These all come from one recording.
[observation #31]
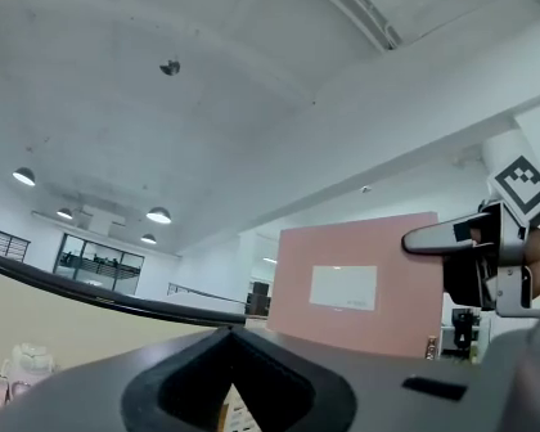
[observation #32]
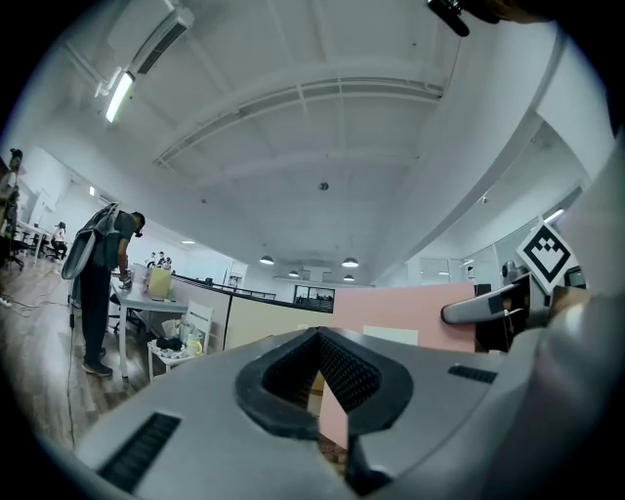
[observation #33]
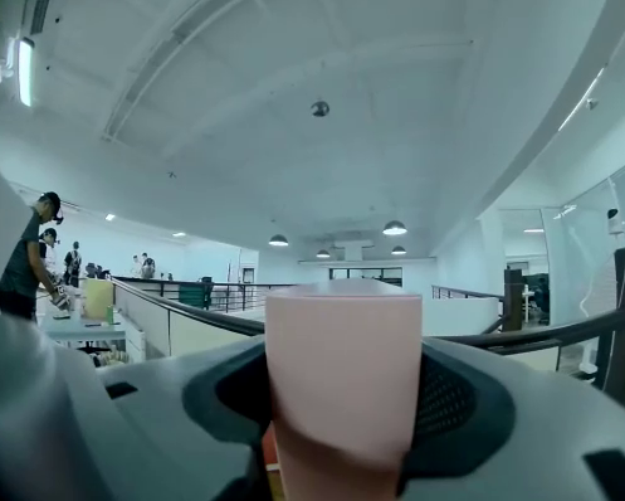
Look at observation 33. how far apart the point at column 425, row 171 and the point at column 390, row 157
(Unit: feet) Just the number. 3.0
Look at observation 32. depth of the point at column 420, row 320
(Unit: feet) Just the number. 0.6
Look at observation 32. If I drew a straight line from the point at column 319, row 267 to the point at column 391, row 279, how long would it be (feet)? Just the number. 12.0
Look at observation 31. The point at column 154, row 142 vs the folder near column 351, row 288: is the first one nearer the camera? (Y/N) N
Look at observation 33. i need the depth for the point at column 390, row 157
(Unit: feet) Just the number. 10.4
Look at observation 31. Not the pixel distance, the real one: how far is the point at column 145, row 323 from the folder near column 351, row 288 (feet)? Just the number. 1.5
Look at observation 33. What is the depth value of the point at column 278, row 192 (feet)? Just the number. 16.2
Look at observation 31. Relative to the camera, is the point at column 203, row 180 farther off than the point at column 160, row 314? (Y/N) Y
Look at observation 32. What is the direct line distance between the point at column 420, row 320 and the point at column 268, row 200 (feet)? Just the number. 14.3
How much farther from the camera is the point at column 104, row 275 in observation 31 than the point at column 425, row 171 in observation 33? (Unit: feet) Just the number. 5.1
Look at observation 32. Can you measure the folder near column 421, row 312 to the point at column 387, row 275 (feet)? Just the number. 17.5
